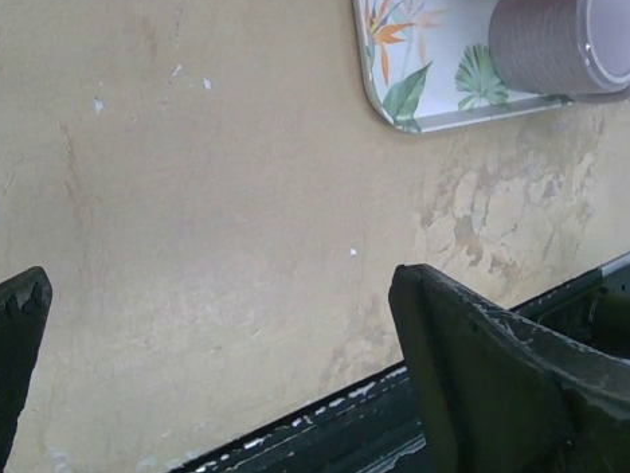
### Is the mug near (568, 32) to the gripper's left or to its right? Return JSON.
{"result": "right"}

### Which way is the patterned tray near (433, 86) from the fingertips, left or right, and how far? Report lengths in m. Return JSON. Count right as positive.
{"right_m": 0.146}

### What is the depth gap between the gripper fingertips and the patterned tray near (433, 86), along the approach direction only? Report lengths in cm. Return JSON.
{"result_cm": 28.7}

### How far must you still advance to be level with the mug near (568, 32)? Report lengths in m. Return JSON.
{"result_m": 0.291}

